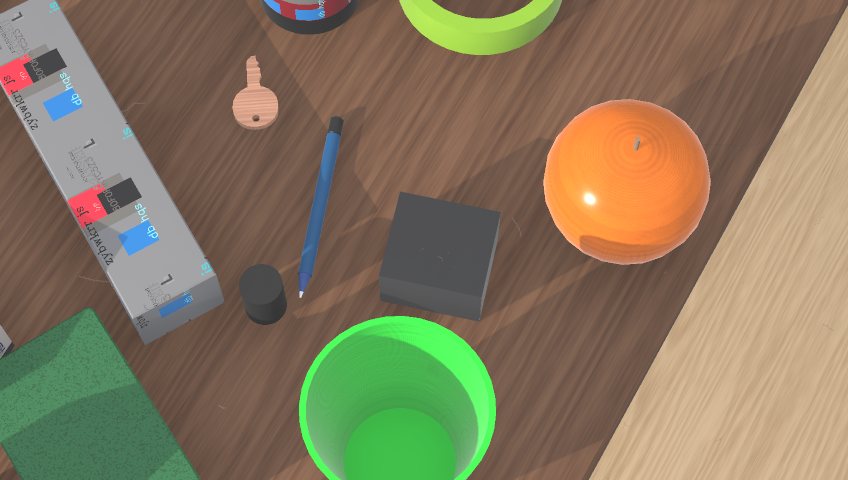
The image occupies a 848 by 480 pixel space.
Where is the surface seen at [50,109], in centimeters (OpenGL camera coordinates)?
(-19.0, 6.6, -83.6)

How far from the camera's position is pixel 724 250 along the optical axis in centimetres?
183.5

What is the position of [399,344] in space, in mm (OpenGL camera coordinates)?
(-11, -48, -755)

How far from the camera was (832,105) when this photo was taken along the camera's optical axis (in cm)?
190.5

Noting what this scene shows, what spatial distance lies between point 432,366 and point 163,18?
270 mm

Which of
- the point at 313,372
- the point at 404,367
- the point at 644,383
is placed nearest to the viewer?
the point at 313,372

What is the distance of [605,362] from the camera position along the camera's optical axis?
2.711ft

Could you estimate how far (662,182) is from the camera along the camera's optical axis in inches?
30.92

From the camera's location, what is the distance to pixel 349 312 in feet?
2.744

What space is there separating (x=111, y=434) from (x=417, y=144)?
226mm

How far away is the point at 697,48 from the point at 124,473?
0.382 metres

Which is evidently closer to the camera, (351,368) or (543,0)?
(351,368)

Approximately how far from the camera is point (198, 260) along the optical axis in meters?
0.804

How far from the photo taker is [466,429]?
2.535 feet

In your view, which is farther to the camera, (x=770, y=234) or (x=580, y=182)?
(x=770, y=234)

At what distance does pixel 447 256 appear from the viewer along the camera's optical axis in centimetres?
81.1

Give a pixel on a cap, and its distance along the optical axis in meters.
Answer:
(263, 294), 0.809 meters

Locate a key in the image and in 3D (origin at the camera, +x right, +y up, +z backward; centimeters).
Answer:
(255, 101), at (-9.0, 7.4, -87.9)

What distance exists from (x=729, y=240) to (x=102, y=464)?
118.5 cm
